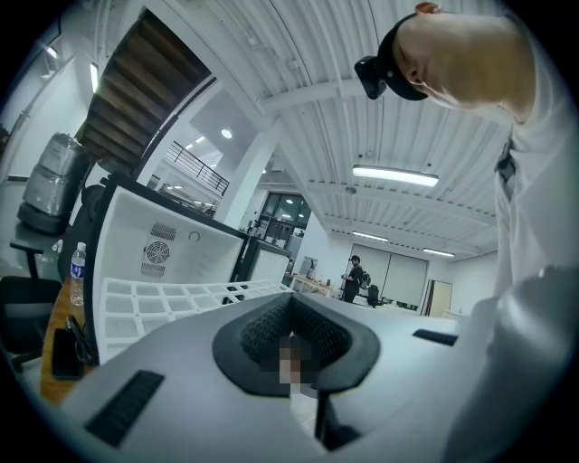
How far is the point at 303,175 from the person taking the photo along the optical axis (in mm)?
2681

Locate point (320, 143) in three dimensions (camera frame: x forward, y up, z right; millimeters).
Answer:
(1873, 1333, 476)

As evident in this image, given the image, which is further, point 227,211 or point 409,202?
point 409,202

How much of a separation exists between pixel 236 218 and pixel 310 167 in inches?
72.56

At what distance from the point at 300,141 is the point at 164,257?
2.281 m

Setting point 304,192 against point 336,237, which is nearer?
point 304,192

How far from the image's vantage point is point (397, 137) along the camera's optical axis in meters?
1.235

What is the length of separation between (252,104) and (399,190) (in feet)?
8.972

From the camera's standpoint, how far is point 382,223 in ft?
12.013

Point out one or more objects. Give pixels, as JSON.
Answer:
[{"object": "shelf", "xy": [171, 297]}, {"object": "water bottle", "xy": [78, 271]}]

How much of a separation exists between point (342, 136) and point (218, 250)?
2033 mm

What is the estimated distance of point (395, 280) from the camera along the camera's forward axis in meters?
4.349

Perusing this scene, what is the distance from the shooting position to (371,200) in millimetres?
2791

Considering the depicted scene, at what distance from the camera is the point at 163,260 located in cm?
39.1

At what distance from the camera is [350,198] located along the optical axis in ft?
9.590

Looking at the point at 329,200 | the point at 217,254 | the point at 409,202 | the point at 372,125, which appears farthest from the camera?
the point at 329,200

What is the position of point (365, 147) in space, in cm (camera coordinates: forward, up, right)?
(162.8, 116.6, 106.9)

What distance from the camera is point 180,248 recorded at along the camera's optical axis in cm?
44.6
